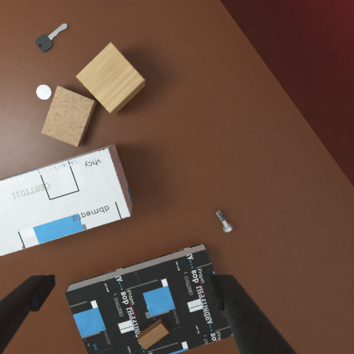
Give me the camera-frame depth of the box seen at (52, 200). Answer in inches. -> 14.2
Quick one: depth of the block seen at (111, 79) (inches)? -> 14.5
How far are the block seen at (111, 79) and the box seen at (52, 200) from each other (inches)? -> 6.4
